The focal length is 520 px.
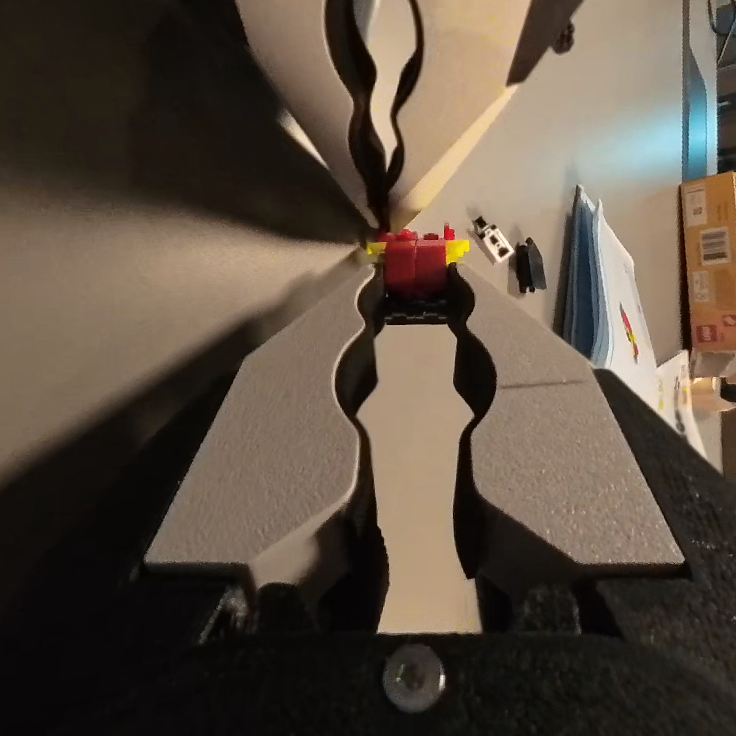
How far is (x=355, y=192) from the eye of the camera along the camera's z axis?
138 mm

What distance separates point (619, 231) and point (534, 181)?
0.409ft

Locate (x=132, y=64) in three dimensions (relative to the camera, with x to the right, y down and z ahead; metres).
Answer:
(-0.049, -0.065, 0.110)

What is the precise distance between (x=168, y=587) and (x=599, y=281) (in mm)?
245

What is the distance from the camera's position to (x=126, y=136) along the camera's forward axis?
0.363 feet

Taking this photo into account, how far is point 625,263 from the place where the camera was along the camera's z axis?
0.324 metres

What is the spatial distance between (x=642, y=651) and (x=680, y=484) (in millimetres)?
28

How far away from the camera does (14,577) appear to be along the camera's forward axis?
103 mm

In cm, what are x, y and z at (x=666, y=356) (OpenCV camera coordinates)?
(24.6, -1.2, 40.6)

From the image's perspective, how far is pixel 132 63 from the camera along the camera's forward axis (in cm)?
11.0

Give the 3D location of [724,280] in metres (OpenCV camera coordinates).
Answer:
(0.315, -0.079, 0.424)

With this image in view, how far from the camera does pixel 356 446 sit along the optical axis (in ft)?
0.269

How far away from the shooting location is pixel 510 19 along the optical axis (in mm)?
89

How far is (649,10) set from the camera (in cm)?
38.5

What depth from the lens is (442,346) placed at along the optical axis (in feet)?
0.622
